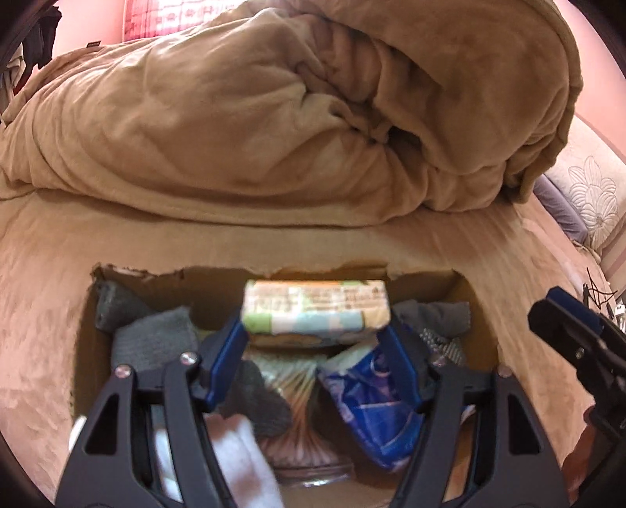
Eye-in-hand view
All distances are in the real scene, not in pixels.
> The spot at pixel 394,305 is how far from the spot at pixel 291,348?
0.075 m
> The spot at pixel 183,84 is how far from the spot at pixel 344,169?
0.177 m
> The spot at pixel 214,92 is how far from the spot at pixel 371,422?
0.240 m
